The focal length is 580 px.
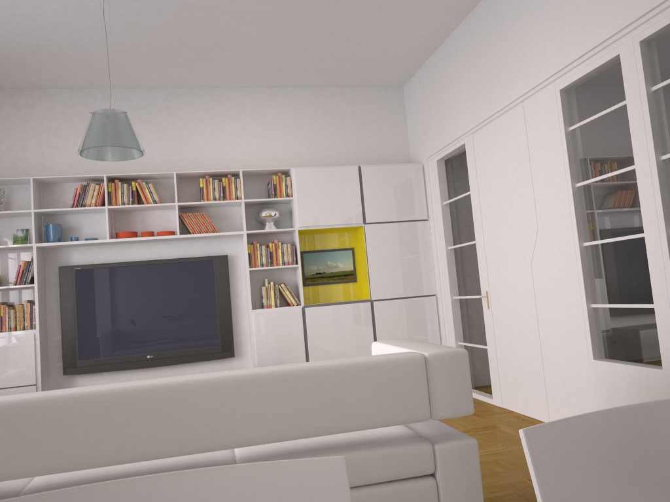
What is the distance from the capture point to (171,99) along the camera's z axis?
20.8 feet

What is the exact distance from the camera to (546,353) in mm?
4351

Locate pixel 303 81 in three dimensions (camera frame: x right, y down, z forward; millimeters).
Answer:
(-348, -1765, 6494)

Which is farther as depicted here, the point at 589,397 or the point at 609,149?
the point at 589,397

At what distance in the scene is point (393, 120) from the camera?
6.88 meters

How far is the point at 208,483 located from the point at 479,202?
4823 mm

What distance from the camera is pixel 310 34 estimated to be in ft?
17.5

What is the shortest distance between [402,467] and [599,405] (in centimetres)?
218

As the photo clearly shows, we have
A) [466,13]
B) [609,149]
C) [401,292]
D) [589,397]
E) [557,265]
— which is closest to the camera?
[609,149]

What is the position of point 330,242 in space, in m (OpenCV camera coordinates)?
(-0.05, 0.04, 6.46)

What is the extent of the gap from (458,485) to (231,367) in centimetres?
417

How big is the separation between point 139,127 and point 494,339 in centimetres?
424

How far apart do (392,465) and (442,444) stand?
0.72 feet

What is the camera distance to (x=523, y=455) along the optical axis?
11.9ft

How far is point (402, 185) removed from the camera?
21.0 feet

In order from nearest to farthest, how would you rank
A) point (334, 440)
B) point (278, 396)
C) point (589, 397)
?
1. point (278, 396)
2. point (334, 440)
3. point (589, 397)

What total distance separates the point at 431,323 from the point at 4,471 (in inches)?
192

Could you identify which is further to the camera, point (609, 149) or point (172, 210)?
point (172, 210)

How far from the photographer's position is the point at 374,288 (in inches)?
244

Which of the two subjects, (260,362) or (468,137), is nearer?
(468,137)

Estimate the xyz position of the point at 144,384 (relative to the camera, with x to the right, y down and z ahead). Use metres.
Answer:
(-0.67, 0.51, 2.05)

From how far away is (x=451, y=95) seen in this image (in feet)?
18.6

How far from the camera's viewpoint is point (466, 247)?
20.7ft
